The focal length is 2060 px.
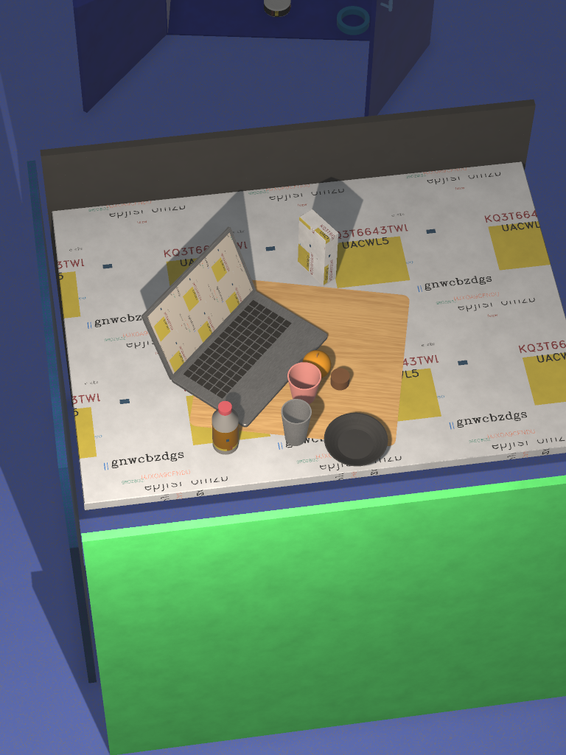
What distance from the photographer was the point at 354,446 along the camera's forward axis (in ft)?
15.026

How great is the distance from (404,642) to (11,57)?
2.519 m

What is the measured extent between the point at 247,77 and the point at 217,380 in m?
1.920

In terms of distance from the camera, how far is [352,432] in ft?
15.095

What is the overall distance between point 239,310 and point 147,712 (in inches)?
38.61

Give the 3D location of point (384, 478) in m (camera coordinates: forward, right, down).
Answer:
(5.527, 0.271, 0.269)

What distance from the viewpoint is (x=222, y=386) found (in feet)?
15.278

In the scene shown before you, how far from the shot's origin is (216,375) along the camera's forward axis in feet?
15.330

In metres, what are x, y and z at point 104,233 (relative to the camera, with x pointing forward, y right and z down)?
(4.920, -0.426, -0.343)

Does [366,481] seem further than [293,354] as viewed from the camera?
Yes

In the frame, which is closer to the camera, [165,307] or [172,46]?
[165,307]

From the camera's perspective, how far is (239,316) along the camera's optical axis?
4768mm

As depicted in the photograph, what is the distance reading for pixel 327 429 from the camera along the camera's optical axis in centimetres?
458.1

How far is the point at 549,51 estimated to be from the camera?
6427mm

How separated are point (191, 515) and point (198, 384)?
0.868m

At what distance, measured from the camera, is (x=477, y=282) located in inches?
191.02
